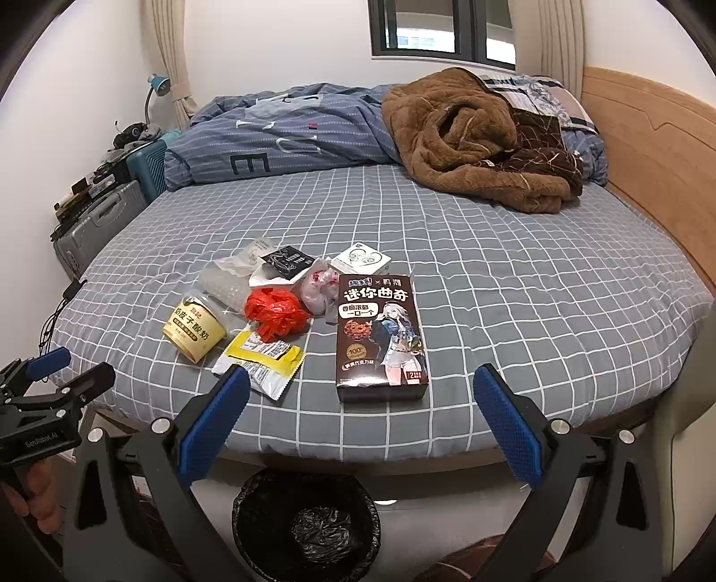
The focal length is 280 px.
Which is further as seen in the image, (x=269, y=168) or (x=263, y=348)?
(x=269, y=168)

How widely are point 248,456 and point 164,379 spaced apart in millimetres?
204

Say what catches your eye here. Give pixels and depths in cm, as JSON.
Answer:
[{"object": "cookie box", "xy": [381, 336], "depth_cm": 28.5}]

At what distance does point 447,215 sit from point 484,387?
22.25 inches

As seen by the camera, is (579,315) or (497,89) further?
(497,89)

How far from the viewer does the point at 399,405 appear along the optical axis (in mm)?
282

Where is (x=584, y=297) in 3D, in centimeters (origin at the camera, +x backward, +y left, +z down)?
(-37.6, -39.0, 0.9)

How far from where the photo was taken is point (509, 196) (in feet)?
1.977

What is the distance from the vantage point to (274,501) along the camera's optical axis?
1.484ft

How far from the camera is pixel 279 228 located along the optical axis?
1.923 feet

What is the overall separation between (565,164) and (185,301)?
928 mm

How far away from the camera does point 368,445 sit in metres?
0.268

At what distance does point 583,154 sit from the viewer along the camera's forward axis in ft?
2.468

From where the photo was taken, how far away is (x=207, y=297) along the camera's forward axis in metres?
0.421

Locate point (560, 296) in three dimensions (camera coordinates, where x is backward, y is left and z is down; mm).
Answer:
(-387, -336, 7)

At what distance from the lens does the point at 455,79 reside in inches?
31.24

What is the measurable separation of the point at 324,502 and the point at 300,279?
57.9cm

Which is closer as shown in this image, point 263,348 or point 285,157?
point 263,348
